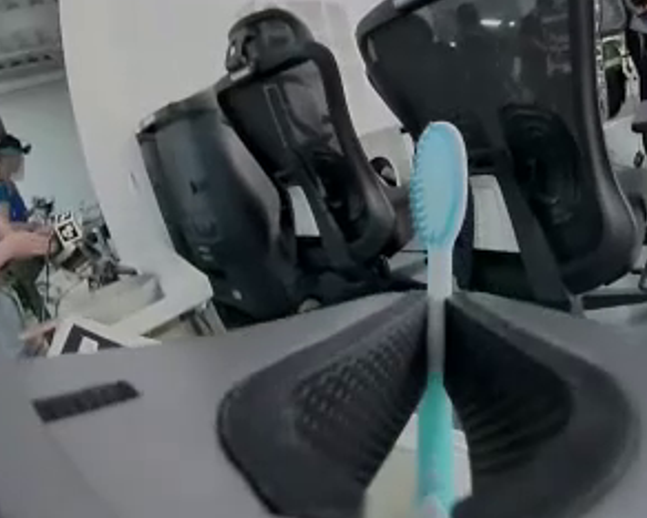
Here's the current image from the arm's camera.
Less than 300 centimetres from the camera: is that where the surface at (275,184) is? Reply YES or NO.
YES
Quick one: depth of the toothbrush at (439,237) (centimetres)?
10.1 centimetres
Which of the surface at (417,286) and the surface at (508,175) is at the greater distance from the camera?
the surface at (417,286)
Estimate how far the surface at (417,286) lies from the surface at (275,184) in the physical scene. In centimetres, please.
62.2 centimetres
Looking at this photo, is the surface at (437,337) farther from the camera than the surface at (592,302)? Reply YES or NO.
NO
